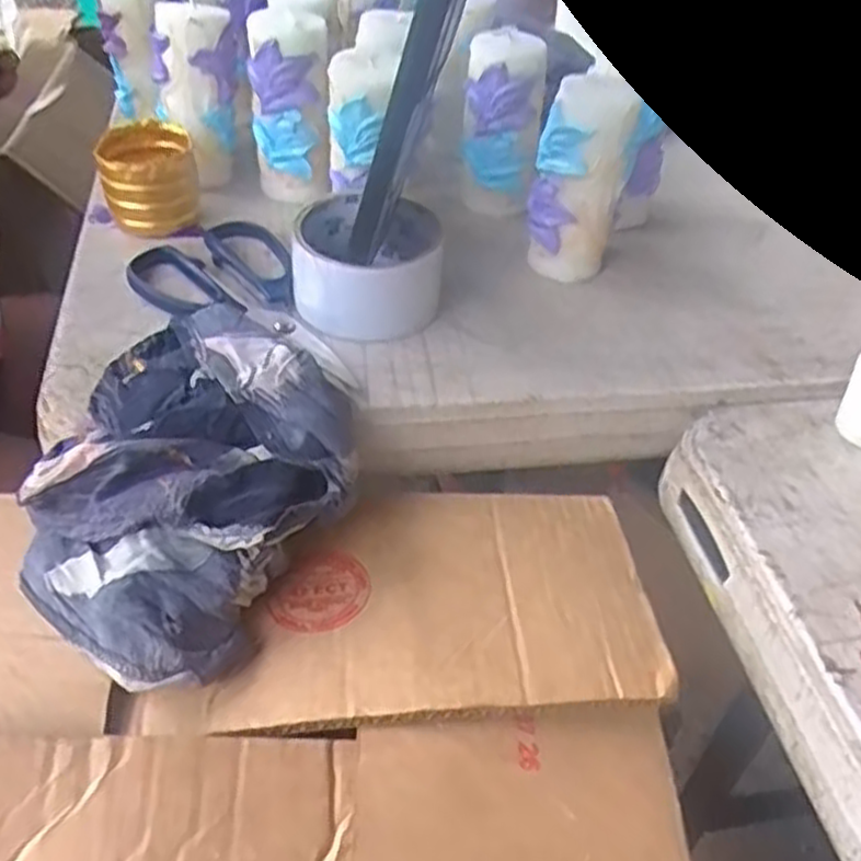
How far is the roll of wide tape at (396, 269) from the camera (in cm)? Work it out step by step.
Endpoints: (292, 265), (442, 265)
Real span ≈ 8.6 cm
Span in pixels = 442 − 292 = 150 px
Focal length ≈ 840 px
Distance from the camera = focal length × real span / span in pixels = 840 × 8.6 / 150 = 48.2 cm
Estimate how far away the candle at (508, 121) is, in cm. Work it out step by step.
Endpoints: (512, 26), (490, 215)
Real span ≈ 12.6 cm
Span in pixels = √((512 − 490)² + (215 − 26)²) = 190 px
Distance from the camera = focal length × real span / span in pixels = 840 × 12.6 / 190 = 55.7 cm
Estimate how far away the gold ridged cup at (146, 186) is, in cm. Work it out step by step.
Endpoints: (146, 119), (146, 238)
Real span ≈ 7.4 cm
Span in pixels = 238 − 119 = 119 px
Distance from the camera = focal length × real span / span in pixels = 840 × 7.4 / 119 = 52.2 cm
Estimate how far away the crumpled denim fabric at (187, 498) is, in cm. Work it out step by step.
Endpoints: (296, 345), (74, 646)
Real span ≈ 17.3 cm
Span in pixels = √((296 − 74)² + (646 − 345)²) = 374 px
Distance from the camera = focal length × real span / span in pixels = 840 × 17.3 / 374 = 38.9 cm
